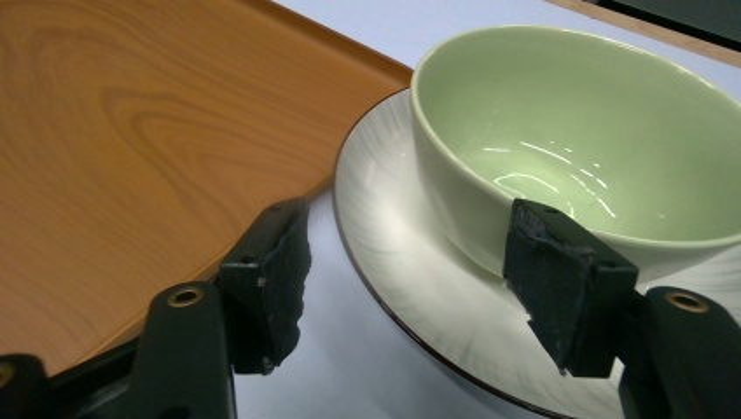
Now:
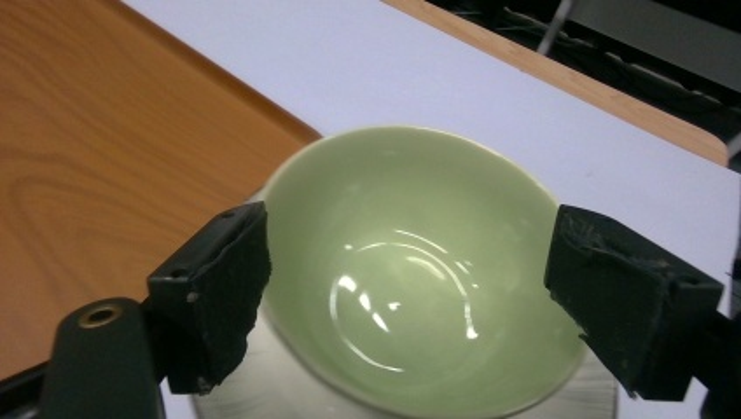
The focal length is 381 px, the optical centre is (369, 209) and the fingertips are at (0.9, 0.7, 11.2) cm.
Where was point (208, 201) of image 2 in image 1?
[313, 130]
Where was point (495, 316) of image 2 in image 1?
[633, 209]
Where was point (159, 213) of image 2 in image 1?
[269, 140]
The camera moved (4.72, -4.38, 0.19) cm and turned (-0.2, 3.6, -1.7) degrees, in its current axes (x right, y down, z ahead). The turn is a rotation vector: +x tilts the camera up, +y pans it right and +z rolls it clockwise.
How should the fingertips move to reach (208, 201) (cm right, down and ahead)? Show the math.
Same point in image 1: (313, 130)
Lens distortion: small
Corrected for the turn = (313, 130) rotated by (0.2, -3.6, 1.7) degrees = (291, 126)
Shift in x = 291 − 208 = 83 px
Pixels from centre = 291 − 369 = -78 px
Depth = (focal length × move right − pixels from centre × move ahead) / shift = (381 × 4.72 − (-78) × 0.19) / 83 = (1798.32 − (-14.82)) / 83 = 1813.14 / 83 = 21.8 cm
Right of the camera = (x − centre x) × depth / focal length = (208 − 369) × 21.8 / 381 = -9.2 cm
Down from the camera = (y − centre y) × depth / focal length = (201 − 209) × 21.8 / 381 = -0.5 cm
From the fingertips = (right, down, depth) − fingertips = (-9.2, -0.5, 21.8) − (0.9, 0.7, 11.2) = (-10.1, -1.2, 10.6) cm
Between the fingers? no
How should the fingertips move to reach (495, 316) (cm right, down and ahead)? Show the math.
Same point in image 1: (633, 209)
Lens distortion: small
Corrected for the turn = (633, 209) rotated by (0.2, -3.6, 1.7) degrees = (599, 215)
Shift in x = 599 − 495 = 104 px
Pixels from centre = 599 − 369 = 230 px
Depth = (focal length × move right − pixels from centre × move ahead) / shift = (381 × 4.72 − 230 × 0.19) / 104 = (1798.32 − 43.7) / 104 = 1754.62 / 104 = 16.9 cm
Right of the camera = (x − centre x) × depth / focal length = (495 − 369) × 16.9 / 381 = 5.6 cm
Down from the camera = (y − centre y) × depth / focal length = (316 − 209) × 16.9 / 381 = 4.7 cm
From the fingertips = (right, down, depth) − fingertips = (5.6, 4.7, 16.9) − (0.9, 0.7, 11.2) = (4.7, 4.0, 5.7) cm
Between the fingers? no
